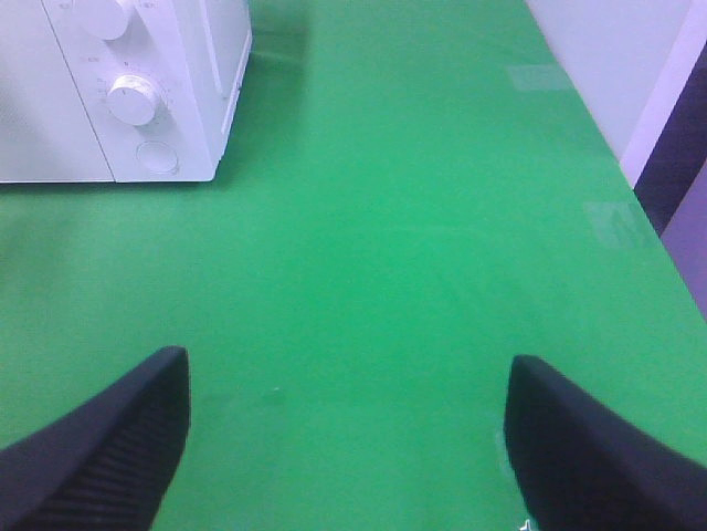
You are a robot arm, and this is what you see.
(1) How far off is the microwave at (122, 89) from the hand's fingertips?
A. 33.7 inches B. 15.1 inches C. 22.5 inches
Solution: B
(2) Tell me which way, left or right, the TCP should go for the round button at (104, 19).
A. left B. right
Solution: A
